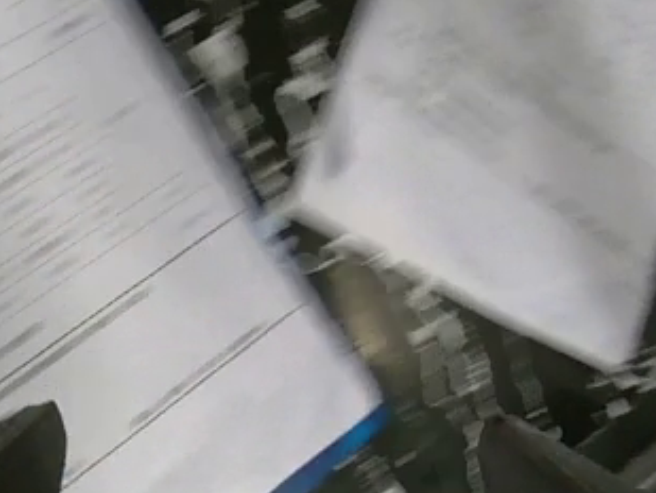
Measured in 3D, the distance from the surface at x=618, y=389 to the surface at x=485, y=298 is 10.4 cm.
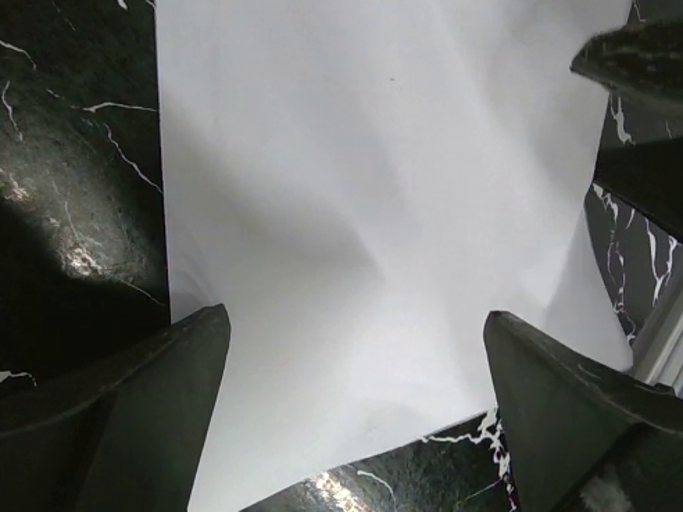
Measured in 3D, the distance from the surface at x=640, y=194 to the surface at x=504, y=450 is 13.7 cm.
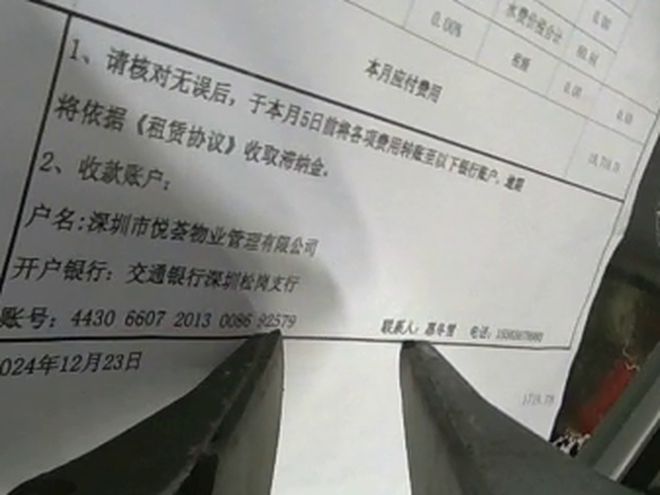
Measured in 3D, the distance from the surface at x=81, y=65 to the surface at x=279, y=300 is 6.0 cm.
